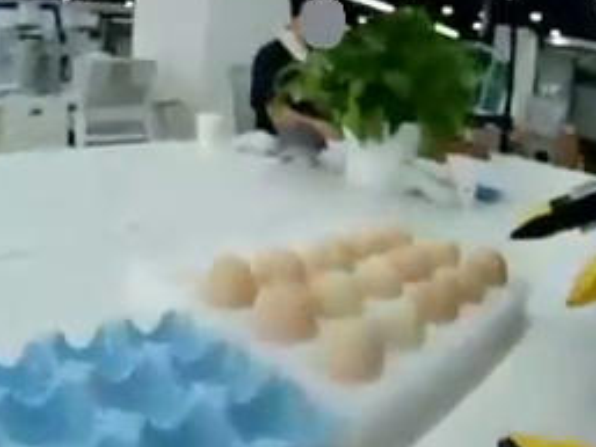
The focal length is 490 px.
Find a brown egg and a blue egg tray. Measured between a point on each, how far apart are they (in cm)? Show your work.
Brown egg: pixel (284, 313), depth ≈ 29.8 cm
Blue egg tray: pixel (107, 434), depth ≈ 19.2 cm
Difference across the image ≈ 9.2 cm
Depth difference = 29.8 - 19.2 = 10.6 cm
Straight-line distance = √(difference across the image² + depth difference²) = √(9.2² + 10.6²) = 14.0 cm
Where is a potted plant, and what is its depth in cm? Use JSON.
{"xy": [395, 82], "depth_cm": 75.3}
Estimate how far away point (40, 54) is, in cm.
326.8
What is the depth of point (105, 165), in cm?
92.4
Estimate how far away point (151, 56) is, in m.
3.866
